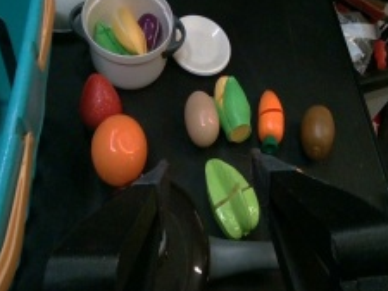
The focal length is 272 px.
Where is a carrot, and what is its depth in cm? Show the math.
Position in the image: (271, 117)
Endpoints: (257, 117), (283, 117)
Apparent span = 283 - 257 = 26 px
True span ≈ 3.5 cm
Distance from the camera = focal length × true span / apparent span = 272 × 3.5 / 26 = 36.6 cm
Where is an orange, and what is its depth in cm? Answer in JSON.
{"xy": [117, 149], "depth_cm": 28.4}
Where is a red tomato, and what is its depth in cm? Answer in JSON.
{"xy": [97, 99], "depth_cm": 31.6}
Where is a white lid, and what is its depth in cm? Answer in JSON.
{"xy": [201, 48], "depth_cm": 43.6}
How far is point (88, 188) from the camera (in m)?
0.31
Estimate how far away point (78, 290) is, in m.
0.07
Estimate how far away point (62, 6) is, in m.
0.37
